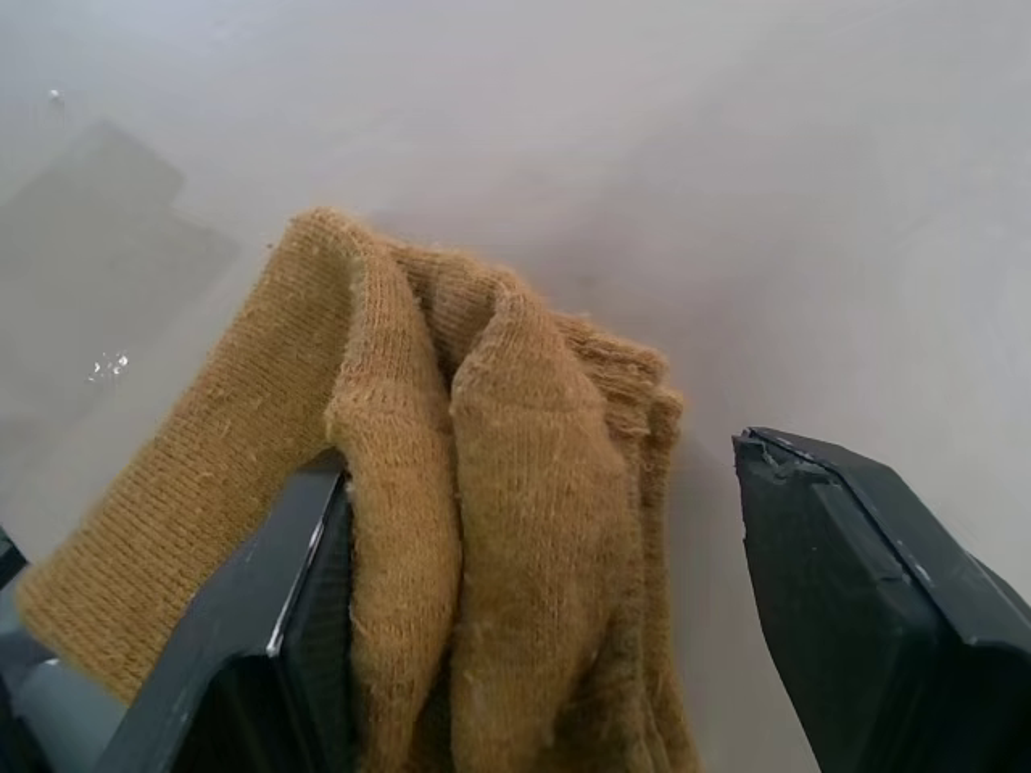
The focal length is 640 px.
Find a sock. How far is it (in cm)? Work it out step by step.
Location: (467, 533)
Opposite edges: (356, 691), (483, 264)
Size in pixels = sqrt((483 - 356)^2 + (691 - 264)^2) = 445 px
True size: about 5.8 cm
Depth = focal length * true size / size in pixels = 640 * 5.8 / 445 = 8.3 cm
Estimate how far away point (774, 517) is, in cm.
8.3
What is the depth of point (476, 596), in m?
0.076
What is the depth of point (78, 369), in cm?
12.8
